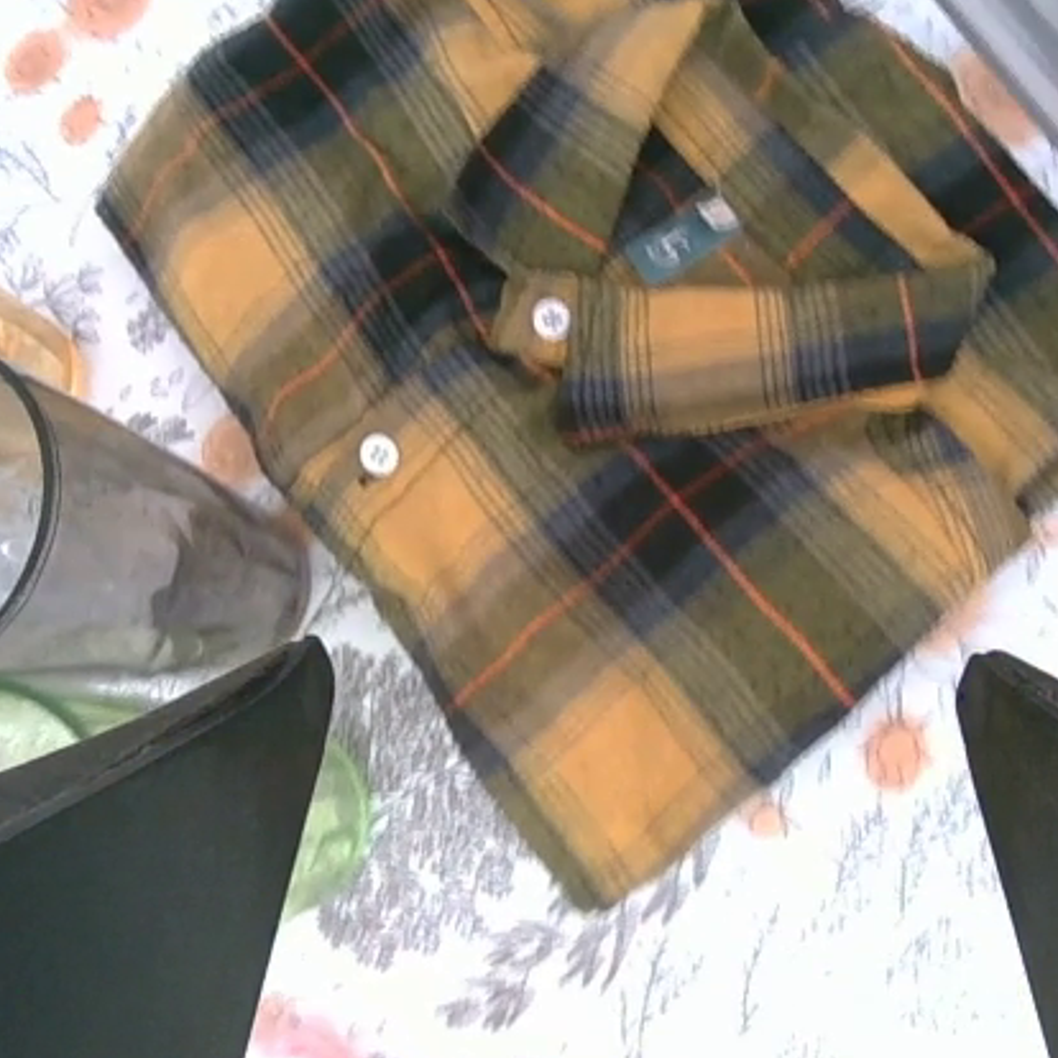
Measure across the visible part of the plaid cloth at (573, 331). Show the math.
Physical size ~ 24.3 cm
Edges: (332, 548), (897, 41)
Size in pixels = sqrt((897 - 332)**2 + (548 - 41)**2) = 759 px
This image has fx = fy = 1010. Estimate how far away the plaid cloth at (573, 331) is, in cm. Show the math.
Distance = focal length * physical size / size in pixels = 1010 * 24.3 / 759 = 32.3 cm
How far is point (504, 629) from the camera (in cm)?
30.5
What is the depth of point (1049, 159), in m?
0.344
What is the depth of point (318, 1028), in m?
0.326
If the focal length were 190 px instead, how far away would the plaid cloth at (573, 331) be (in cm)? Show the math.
Distance = focal length * physical size / size in pixels = 190 * 24.3 / 759 = 6.1 cm
